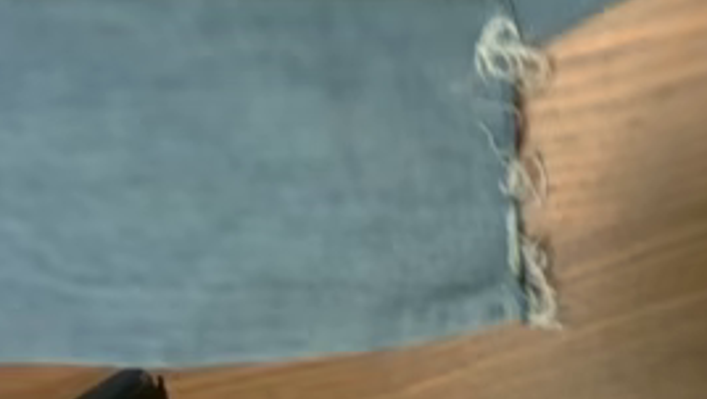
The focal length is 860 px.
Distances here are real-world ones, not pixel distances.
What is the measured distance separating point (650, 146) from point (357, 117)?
0.113 meters

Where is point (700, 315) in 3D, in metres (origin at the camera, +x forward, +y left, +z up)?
(0.301, -0.125, -0.042)

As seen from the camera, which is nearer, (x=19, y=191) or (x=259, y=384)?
(x=259, y=384)

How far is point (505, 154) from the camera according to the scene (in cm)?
31.9

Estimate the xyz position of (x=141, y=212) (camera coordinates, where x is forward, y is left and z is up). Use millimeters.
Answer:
(375, 87, -4)

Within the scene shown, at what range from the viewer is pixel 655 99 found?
0.976 ft

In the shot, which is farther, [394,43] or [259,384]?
[259,384]

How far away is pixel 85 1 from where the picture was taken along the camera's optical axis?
1.224ft

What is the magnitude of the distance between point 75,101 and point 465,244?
179 mm

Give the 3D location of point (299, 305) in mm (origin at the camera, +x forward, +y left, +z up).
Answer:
(354, 20, -41)

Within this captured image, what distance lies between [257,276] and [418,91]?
100 mm

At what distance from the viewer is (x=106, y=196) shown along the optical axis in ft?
1.245

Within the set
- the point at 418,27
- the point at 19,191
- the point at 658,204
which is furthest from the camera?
the point at 19,191

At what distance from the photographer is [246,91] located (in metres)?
0.352

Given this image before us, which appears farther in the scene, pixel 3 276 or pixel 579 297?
pixel 3 276

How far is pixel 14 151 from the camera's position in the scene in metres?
0.393

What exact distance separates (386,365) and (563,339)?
0.231ft

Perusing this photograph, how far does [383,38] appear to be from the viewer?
13.00 inches

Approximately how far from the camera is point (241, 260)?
1.185 feet

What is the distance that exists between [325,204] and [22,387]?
0.537 ft

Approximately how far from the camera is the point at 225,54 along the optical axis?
35.4 cm

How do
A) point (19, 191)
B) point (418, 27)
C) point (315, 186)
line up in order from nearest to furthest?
1. point (418, 27)
2. point (315, 186)
3. point (19, 191)

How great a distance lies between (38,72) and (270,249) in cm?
13.0
